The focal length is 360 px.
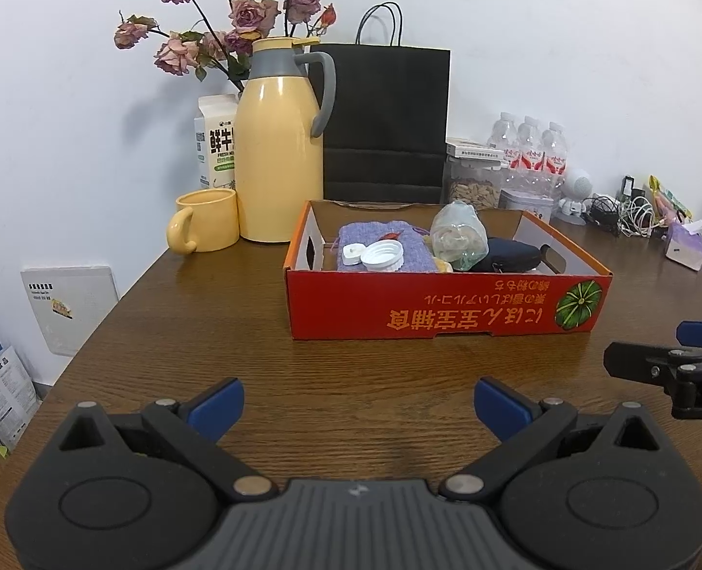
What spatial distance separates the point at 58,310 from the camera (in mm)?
863

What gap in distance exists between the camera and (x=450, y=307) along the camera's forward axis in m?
0.31

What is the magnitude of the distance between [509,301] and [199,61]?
580mm

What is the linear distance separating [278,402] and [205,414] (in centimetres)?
15.5

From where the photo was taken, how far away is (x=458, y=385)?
274mm

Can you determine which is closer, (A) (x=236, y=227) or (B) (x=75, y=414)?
(B) (x=75, y=414)

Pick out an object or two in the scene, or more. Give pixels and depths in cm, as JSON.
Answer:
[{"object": "milk carton", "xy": [214, 146], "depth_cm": 53.9}, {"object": "yellow jug", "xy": [280, 161], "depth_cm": 48.2}, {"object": "purple cloth pouch", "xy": [420, 257], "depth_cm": 34.6}, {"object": "brown worktop", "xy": [178, 335], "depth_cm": 32.6}, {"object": "yellow mug", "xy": [204, 221], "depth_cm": 48.6}]

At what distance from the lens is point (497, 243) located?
1.232ft

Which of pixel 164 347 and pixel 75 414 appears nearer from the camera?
pixel 75 414

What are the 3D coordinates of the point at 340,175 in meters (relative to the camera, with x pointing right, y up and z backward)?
(-0.020, 0.198, -0.639)

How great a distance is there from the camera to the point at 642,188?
0.74 meters

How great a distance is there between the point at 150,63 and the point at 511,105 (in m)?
0.81

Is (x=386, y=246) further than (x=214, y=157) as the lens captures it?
No

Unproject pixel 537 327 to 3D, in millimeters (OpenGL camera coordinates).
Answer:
(186, -42, -327)

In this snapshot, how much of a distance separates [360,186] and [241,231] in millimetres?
233

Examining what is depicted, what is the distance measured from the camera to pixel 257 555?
0.04 m

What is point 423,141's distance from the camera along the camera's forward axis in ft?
1.99

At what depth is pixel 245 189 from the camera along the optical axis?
1.663 ft
